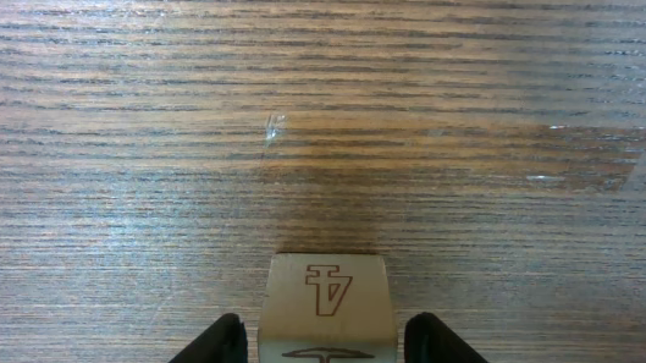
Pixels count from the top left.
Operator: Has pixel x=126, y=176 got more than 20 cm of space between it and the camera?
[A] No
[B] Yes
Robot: [A]
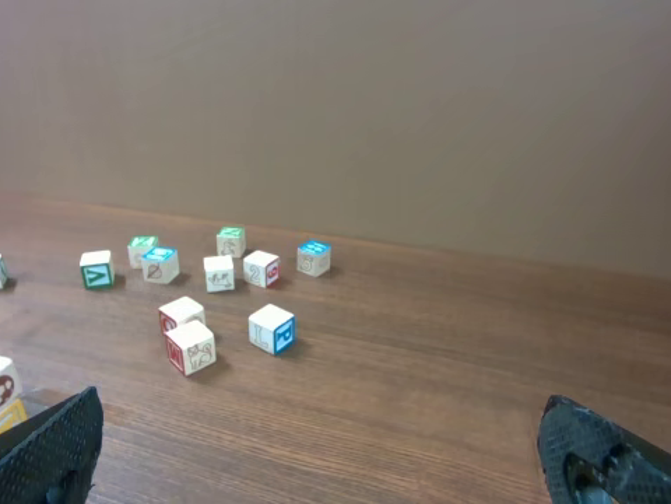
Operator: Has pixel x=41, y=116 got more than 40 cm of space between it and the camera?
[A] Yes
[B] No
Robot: [A]
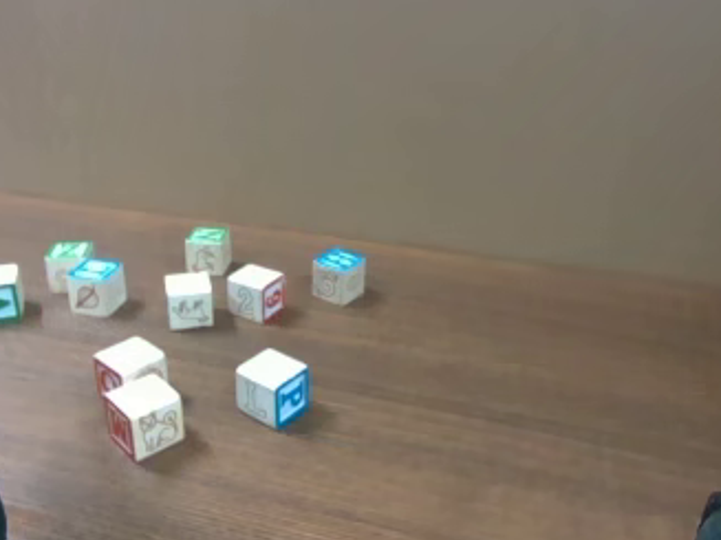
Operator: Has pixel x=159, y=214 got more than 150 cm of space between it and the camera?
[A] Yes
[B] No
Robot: [B]
